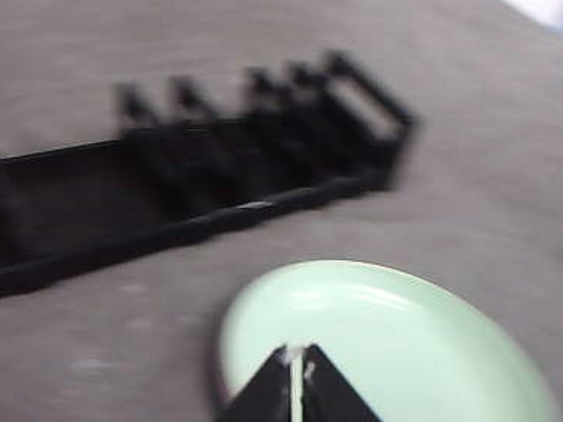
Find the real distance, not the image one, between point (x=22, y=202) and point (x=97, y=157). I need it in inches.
3.1in
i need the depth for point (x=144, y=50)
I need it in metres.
0.729m
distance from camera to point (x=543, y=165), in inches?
29.4in
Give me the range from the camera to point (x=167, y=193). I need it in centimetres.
55.3cm
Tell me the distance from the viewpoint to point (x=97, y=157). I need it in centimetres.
57.3cm
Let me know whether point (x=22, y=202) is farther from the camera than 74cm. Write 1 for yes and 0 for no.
0
